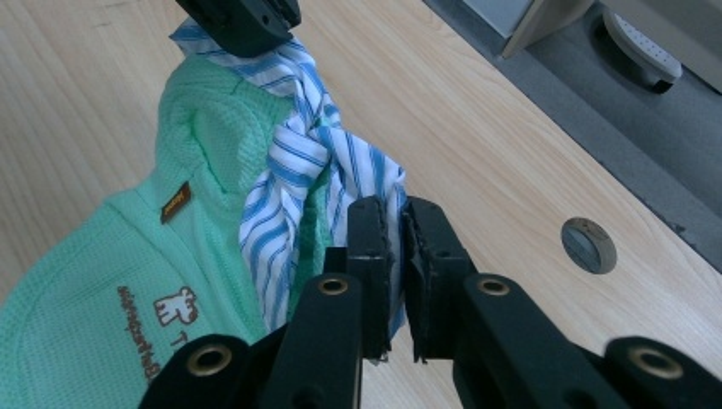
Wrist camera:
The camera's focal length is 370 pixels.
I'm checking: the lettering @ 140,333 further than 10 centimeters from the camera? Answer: Yes
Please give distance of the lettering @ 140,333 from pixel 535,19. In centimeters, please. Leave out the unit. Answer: 137.2
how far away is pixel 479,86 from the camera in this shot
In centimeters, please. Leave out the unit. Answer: 36.0
